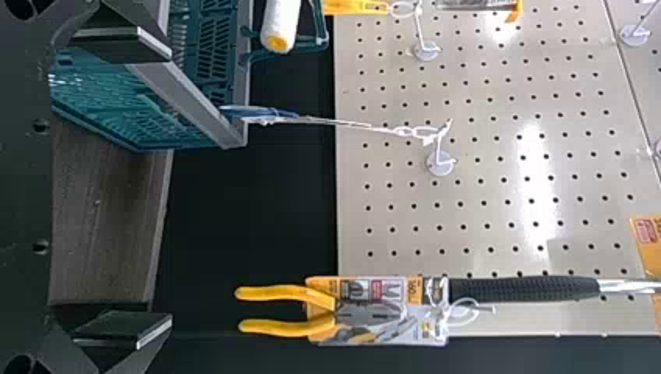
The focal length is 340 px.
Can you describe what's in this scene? The view looks sideways at a pale pegboard with packaged tools hanging on it, including pliers with yellow handles. A teal slotted basket sits near a dark wood-like surface, with a white roller beside it. Dark gripper parts show along the left edge.
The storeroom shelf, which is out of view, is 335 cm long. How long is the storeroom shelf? 335 cm
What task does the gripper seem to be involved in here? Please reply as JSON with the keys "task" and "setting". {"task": "possibly picking up or hanging packaged tools at a display board", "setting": "pegboard with hanging tools"}
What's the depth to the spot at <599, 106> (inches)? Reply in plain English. About 17.5 inches.
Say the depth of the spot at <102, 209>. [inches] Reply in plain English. 15.6 inches from the camera.
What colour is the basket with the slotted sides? The basket is teal.
